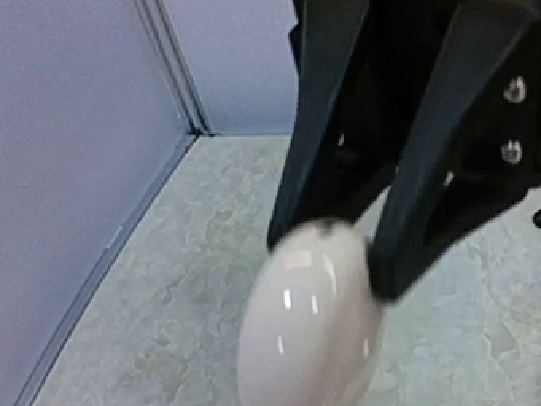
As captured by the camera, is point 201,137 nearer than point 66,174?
No

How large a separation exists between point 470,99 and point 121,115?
0.75 meters

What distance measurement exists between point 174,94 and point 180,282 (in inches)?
15.31

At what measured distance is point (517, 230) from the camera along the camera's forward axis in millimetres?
577

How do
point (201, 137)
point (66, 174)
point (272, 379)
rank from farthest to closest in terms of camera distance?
1. point (201, 137)
2. point (66, 174)
3. point (272, 379)

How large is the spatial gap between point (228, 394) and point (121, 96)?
0.48 meters

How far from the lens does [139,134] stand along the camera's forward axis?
84.2cm

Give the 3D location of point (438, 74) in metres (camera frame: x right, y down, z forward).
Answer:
(0.039, -0.031, 0.122)

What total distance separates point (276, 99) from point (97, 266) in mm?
390

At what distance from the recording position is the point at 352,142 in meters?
0.16

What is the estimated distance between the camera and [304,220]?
0.13m

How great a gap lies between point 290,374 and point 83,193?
2.260 feet

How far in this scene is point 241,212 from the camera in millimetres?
734

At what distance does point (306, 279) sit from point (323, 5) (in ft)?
0.27

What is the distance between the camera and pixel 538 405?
417 millimetres

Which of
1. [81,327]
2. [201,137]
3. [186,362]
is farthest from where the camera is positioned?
[201,137]

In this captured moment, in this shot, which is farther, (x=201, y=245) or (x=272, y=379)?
(x=201, y=245)

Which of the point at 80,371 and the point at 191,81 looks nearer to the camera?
the point at 80,371

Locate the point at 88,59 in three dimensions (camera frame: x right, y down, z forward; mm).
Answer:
(-260, -204, 728)

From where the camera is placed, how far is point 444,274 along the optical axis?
0.56 meters

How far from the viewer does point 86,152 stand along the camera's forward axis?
738 millimetres

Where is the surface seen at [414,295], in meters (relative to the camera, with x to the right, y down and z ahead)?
(0.151, 0.097, 0.550)

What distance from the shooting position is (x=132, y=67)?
2.696 feet
